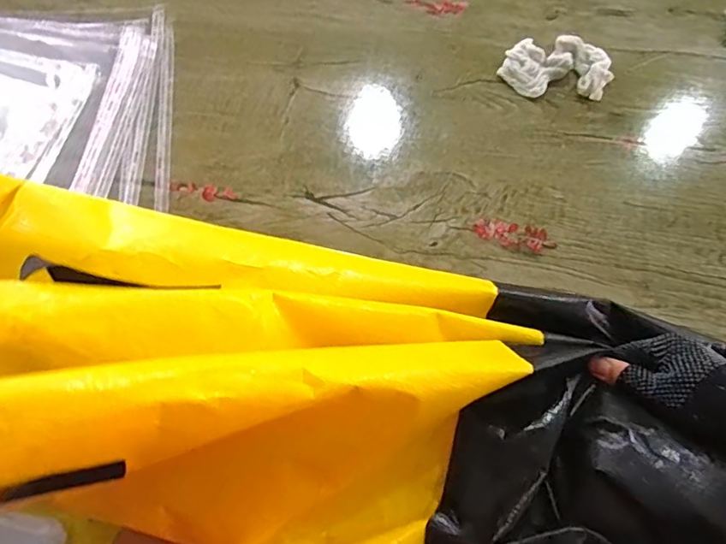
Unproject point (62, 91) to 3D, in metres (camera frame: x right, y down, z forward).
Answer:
(-0.303, -0.182, 0.523)

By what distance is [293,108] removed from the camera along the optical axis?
522mm

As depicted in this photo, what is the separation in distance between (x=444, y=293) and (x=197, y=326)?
0.197 metres

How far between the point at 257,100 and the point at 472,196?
237 mm

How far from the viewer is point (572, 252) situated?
0.474m

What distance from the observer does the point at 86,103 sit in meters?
0.520

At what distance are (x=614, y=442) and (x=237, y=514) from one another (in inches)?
10.47

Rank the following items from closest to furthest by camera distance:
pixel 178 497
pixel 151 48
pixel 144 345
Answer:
pixel 144 345 < pixel 178 497 < pixel 151 48

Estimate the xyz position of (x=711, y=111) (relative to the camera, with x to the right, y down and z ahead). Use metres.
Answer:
(0.360, -0.166, 0.537)

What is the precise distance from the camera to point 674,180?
50.3 centimetres

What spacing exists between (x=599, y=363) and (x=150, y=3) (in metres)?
0.580

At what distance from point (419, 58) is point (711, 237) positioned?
33.4 centimetres

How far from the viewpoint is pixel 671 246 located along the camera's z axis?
0.478 m

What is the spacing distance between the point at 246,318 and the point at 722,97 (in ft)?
1.774

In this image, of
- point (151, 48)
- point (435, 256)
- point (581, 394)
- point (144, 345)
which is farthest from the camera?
point (151, 48)

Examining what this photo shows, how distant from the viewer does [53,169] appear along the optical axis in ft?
1.616

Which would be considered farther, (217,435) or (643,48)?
(643,48)

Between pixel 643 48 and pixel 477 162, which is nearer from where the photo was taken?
pixel 477 162

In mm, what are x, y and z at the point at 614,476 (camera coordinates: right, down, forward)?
(173, 141, 358)

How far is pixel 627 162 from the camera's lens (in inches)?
20.11

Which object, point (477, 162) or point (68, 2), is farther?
point (68, 2)

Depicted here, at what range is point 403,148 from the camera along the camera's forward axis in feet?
1.674

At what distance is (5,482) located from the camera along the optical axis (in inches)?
10.05
